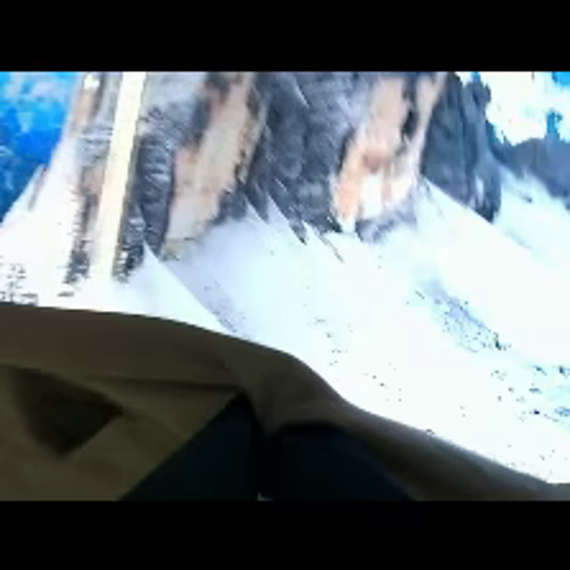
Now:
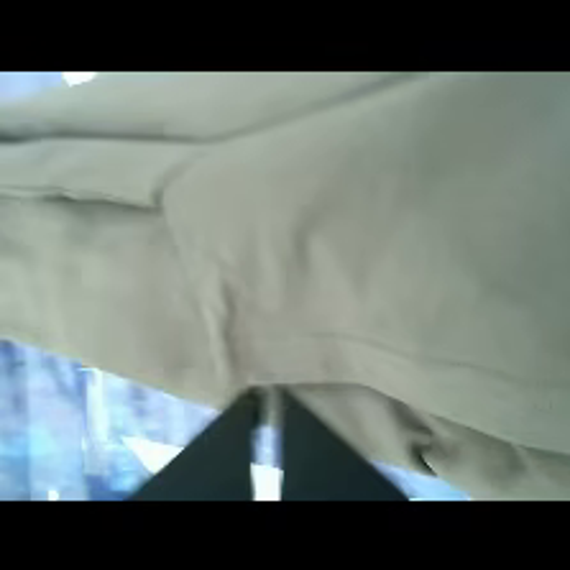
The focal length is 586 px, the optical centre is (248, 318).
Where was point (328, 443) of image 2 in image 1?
on the gripper
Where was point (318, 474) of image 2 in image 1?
on the gripper
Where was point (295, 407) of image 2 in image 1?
on the gripper
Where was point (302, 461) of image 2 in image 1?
on the gripper
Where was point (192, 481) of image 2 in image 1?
on the gripper
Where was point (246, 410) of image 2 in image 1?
on the gripper
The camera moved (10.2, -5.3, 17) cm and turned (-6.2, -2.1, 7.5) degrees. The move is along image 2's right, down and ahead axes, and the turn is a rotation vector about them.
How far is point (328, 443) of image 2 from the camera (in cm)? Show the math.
In image 1: it moves with the camera, so can't triangulate
Estimated depth: about 12.6 cm
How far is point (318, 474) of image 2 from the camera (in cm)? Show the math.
In image 1: it moves with the camera, so can't triangulate
Estimated depth: about 11.2 cm
